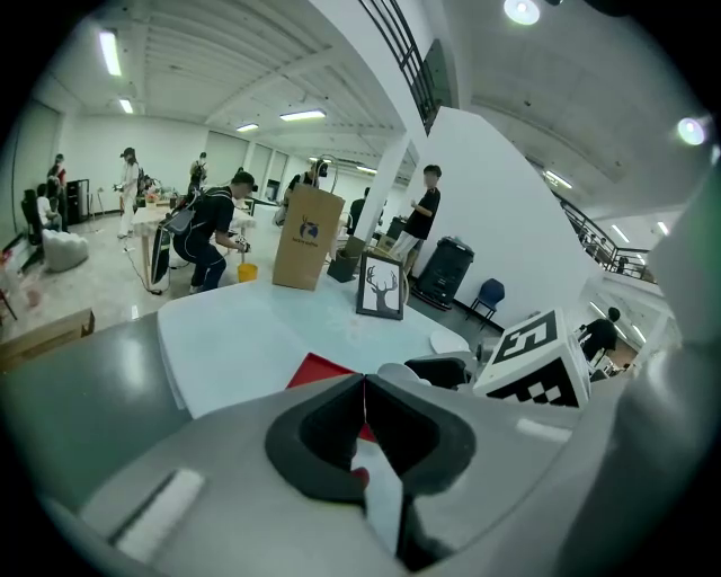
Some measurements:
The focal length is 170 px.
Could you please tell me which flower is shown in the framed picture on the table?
It actually shows an antlered deer.
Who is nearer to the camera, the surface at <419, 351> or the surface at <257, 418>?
The surface at <257, 418>
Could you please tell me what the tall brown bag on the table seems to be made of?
It seems to be made of brown paper.
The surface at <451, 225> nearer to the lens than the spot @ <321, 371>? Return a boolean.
False
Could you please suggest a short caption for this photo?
Gripper's view of a busy indoor workspace
